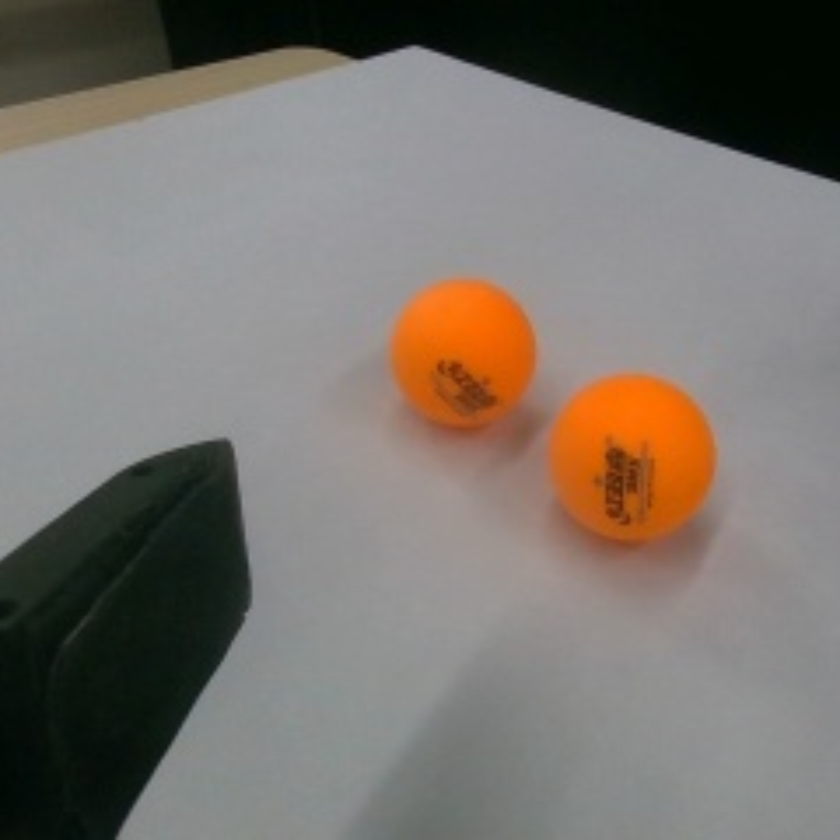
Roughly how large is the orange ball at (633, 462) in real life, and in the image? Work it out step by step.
Physical size ≈ 3.8 cm
Edge pixels: (633, 376), (633, 540)
Size in the image = 540 - 376 = 164 px
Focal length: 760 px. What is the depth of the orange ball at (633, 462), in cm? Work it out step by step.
Distance from the camera = focal length × physical size / size in the image = 760 × 3.8 / 164 = 17.6 cm
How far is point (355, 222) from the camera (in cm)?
30.1
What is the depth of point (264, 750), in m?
0.143
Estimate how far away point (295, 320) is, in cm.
24.7
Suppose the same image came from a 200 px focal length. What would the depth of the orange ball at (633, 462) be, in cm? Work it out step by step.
Distance from the camera = focal length × physical size / size in the image = 200 × 3.8 / 164 = 4.6 cm
